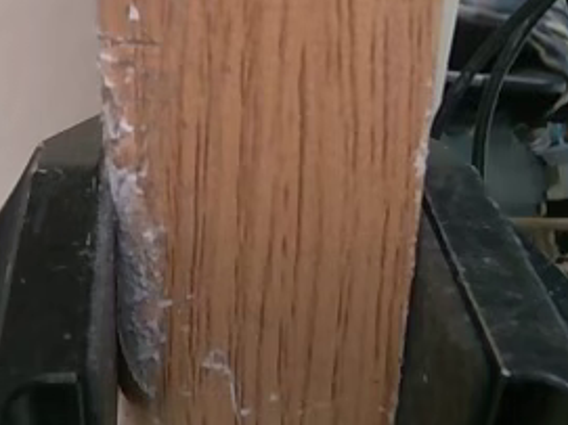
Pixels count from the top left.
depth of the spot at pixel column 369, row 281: 3 in.
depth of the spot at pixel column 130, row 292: 3 in.
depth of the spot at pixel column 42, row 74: 6 in.
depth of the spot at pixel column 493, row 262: 3 in.
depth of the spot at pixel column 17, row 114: 6 in.
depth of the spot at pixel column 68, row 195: 3 in.
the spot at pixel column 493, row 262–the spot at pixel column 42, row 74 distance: 4 in.
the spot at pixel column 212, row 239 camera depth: 3 in.
